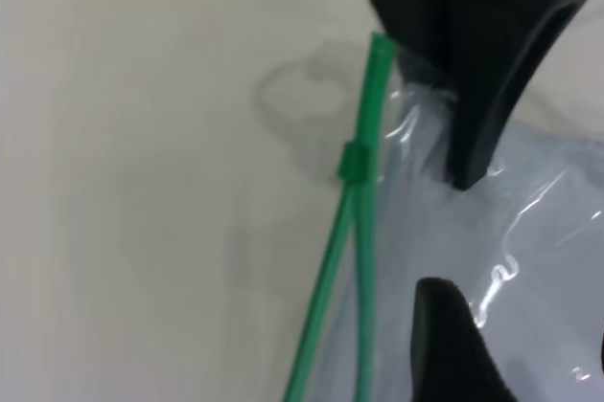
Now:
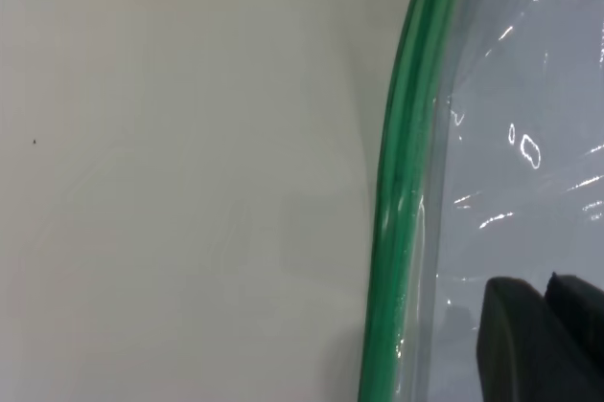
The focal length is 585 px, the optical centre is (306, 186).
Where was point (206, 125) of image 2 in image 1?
out of view
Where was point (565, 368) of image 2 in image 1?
on the gripper
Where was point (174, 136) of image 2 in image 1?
out of view
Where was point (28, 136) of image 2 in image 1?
out of view
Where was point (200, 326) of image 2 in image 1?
out of view
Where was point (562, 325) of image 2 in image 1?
on the gripper
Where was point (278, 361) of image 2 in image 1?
out of view
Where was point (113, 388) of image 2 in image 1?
out of view
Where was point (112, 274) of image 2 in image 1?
out of view
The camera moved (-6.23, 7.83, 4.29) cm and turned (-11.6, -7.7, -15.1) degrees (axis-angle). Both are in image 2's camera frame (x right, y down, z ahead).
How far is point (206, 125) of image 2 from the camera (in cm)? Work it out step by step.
Same point in image 1: out of view, so can't triangulate
Estimated depth: about 23.0 cm
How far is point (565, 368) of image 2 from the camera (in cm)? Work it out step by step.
Same point in image 1: it moves with the camera, so can't triangulate
Estimated depth: about 8.9 cm
